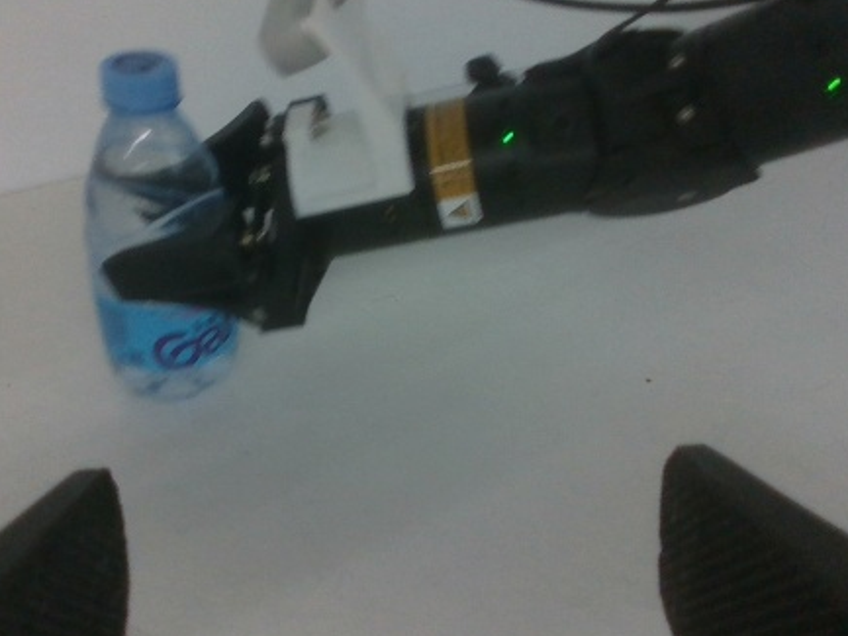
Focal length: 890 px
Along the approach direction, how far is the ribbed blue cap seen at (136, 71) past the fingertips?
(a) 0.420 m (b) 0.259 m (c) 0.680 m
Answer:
(b)
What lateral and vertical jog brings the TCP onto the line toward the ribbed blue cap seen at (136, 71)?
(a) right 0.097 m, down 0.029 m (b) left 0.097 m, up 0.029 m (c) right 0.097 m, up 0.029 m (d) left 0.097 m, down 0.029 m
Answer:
(b)
